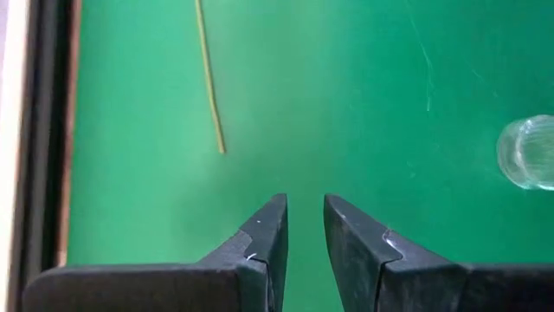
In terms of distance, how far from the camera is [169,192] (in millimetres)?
224

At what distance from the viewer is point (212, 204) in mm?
228

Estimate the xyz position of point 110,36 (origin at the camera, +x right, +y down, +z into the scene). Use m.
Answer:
(-0.137, -0.098, 0.224)

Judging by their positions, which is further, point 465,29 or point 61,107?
point 465,29

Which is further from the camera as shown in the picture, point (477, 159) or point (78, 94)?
point (477, 159)

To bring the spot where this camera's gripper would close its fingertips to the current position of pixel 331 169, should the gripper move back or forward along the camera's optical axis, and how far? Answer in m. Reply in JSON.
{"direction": "forward", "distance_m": 0.131}

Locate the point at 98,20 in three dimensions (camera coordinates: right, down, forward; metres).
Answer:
(-0.147, -0.111, 0.224)

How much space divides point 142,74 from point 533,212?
36.8 cm

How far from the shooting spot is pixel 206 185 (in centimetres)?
22.8

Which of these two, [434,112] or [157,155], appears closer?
[157,155]

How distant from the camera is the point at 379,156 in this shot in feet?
0.805

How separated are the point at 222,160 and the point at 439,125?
19.6 centimetres

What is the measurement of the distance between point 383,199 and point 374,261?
196 millimetres

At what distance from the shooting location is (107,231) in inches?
8.55

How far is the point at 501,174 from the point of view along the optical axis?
257mm

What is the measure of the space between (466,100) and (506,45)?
71mm

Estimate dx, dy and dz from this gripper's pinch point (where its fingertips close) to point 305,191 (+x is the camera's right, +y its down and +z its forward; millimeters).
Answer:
(12, 9, 127)

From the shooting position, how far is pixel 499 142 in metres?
0.257

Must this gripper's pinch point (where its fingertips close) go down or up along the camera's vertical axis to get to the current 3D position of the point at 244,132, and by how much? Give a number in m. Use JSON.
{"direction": "up", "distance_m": 0.041}

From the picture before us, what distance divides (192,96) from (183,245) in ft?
0.396

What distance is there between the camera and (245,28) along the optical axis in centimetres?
23.8

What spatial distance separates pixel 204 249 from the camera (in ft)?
0.738

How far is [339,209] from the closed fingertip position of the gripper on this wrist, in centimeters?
2.3

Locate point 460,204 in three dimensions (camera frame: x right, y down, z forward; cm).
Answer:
(16.2, 4.1, 25.1)

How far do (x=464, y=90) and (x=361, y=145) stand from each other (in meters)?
0.114
